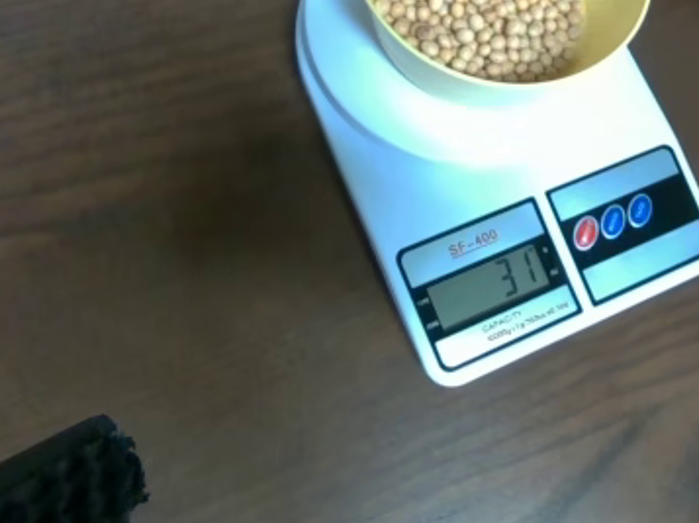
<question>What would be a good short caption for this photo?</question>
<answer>Bowl of soybean-like beans on a digital scale</answer>
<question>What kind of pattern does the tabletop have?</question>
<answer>Dark brown wood grain</answer>
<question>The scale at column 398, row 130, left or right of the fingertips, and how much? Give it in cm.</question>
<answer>left 1.8</answer>
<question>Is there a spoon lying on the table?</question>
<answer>No, there is no spoon in view.</answer>
